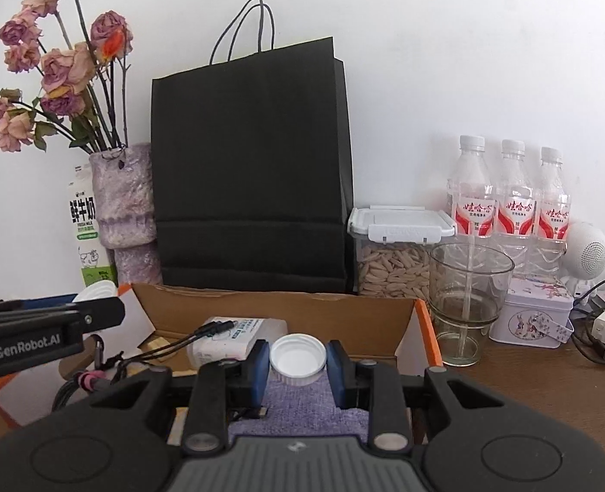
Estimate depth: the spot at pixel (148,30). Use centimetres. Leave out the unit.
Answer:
42.5
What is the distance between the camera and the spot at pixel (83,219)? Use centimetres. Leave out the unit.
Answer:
45.6
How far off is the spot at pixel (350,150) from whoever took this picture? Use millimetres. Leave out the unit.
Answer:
380
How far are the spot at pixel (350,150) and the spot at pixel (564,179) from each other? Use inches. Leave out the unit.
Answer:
11.9
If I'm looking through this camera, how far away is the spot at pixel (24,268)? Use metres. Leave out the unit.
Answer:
0.727
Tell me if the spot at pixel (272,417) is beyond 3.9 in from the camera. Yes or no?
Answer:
yes
